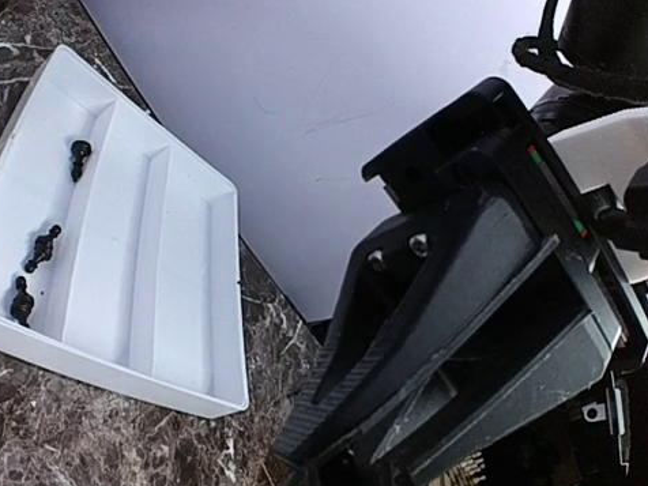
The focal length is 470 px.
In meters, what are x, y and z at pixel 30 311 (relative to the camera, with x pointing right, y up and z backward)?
(-0.199, -0.046, -0.273)

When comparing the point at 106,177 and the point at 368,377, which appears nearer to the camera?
the point at 368,377

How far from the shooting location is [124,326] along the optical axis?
1.176 ft

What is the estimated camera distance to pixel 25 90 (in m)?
0.348

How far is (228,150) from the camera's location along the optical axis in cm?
61.9

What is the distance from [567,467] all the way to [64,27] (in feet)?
14.130

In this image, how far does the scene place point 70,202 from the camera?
0.356 metres

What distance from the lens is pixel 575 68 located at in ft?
0.463

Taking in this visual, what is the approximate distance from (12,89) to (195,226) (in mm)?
246

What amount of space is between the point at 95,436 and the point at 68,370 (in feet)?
0.170

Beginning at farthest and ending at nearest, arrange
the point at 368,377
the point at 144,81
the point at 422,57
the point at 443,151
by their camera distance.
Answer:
1. the point at 144,81
2. the point at 422,57
3. the point at 443,151
4. the point at 368,377

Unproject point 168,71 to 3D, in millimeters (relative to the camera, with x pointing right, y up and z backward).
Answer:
(-209, 228, -573)

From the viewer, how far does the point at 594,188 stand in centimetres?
11.4

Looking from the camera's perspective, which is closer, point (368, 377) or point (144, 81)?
point (368, 377)

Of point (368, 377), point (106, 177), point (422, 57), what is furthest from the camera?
point (422, 57)

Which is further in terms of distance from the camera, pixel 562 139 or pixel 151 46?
pixel 151 46

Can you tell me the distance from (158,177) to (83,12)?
24.2 centimetres

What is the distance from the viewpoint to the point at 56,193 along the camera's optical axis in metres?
0.344

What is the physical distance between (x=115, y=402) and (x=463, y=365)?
0.295 m

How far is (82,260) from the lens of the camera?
1.127 feet

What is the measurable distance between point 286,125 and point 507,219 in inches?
20.60

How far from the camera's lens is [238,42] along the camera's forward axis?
55.0cm

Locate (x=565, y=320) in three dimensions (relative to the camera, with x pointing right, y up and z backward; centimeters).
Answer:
(6.1, -2.0, -10.7)
